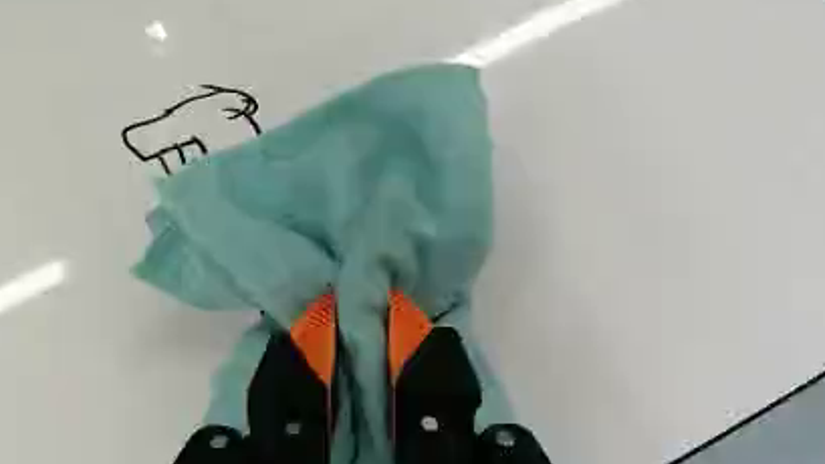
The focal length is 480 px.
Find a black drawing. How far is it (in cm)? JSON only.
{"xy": [214, 118], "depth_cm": 25.9}
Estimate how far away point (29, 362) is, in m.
0.24
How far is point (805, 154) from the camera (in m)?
0.23
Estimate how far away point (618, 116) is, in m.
0.24
